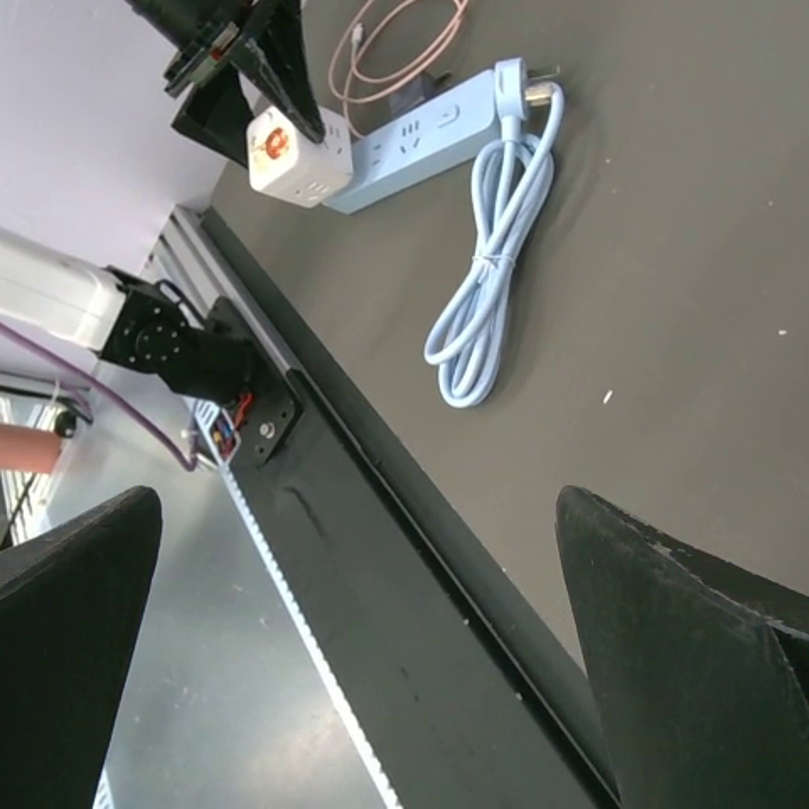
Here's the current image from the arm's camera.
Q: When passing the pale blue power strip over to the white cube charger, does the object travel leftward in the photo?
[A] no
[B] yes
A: [B] yes
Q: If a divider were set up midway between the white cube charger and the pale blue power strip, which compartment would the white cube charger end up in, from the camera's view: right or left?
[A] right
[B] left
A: [B] left
